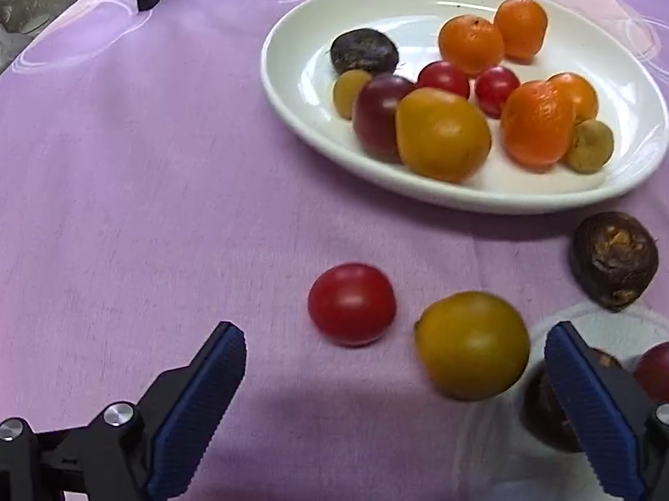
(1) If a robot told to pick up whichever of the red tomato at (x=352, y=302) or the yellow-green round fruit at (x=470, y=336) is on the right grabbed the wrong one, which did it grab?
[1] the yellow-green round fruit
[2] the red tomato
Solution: 2
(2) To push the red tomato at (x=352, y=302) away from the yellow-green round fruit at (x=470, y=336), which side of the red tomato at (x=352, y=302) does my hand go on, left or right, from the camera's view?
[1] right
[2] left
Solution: 1
